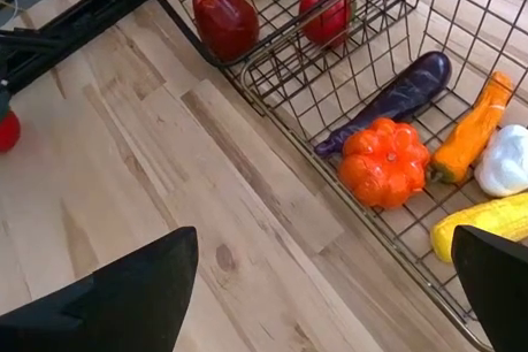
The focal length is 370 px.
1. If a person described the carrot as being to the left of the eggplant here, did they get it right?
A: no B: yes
A: no
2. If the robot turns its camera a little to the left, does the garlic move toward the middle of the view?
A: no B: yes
A: no
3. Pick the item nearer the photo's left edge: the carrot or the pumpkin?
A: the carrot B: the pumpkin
B: the pumpkin
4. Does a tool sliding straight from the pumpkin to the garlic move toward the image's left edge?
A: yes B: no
B: no
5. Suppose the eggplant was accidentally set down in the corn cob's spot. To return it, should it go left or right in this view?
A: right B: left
B: left
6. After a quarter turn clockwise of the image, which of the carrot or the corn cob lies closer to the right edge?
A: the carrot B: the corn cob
A: the carrot
